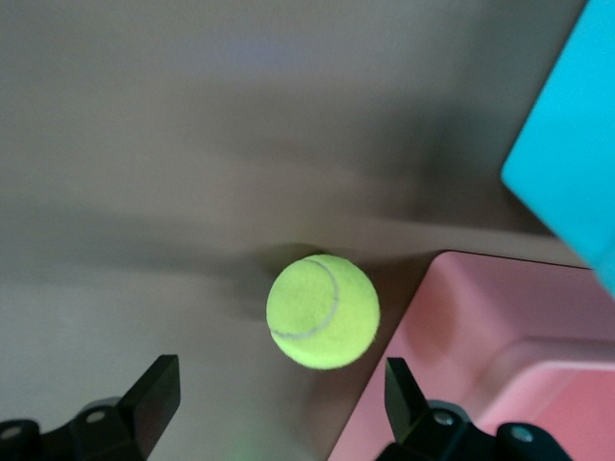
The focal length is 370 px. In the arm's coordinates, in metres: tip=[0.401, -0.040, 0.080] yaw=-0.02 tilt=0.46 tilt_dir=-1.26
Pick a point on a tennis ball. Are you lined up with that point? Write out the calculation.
Tennis ball: pixel (323, 311)
Spot straight below the gripper: (273, 286)
Offset right in the picture ≈ 0.024 m
Offset up in the picture ≈ -0.002 m
Picture right, in the arm's axes = (cos(yaw), sin(yaw)) = (cos(-0.02), sin(-0.02)) = (1.000, -0.020)
Picture up, in the arm's axes = (-sin(yaw), cos(yaw)) = (0.020, 1.000)
Move = offset right × picture right + offset up × picture up = 0.024 × (1.000, -0.020) + (-0.002) × (0.020, 1.000) = (0.024, -0.002) m
New position = tip + move = (0.401, -0.040) + (0.024, -0.002) = (0.425, -0.042) m
Distance to move = √(0.024² + (-0.002)²) = 0.024 m
Lined up (within 0.02 m)? 0.024 ≥ 0.02, so no
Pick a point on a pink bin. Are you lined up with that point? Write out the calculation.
Pink bin: pixel (504, 338)
Spot straight below the gripper: (273, 286)
Offset right in the picture ≈ 0.110 m
Offset up in the picture ≈ -0.005 m
Picture right, in the arm's axes = (cos(yaw), sin(yaw)) = (cos(-0.02), sin(-0.02)) = (1.000, -0.020)
Picture up, in the arm's axes = (-sin(yaw), cos(yaw)) = (0.020, 1.000)
Move = offset right × picture right + offset up × picture up = 0.110 × (1.000, -0.020) + (-0.005) × (0.020, 1.000) = (0.110, -0.007) m
New position = tip + move = (0.401, -0.040) + (0.110, -0.007) = (0.511, -0.047) m
Distance to move = √(0.110² + (-0.007)²) = 0.110 m
Lined up (within 0.02 m)? 0.110 ≥ 0.02, so no
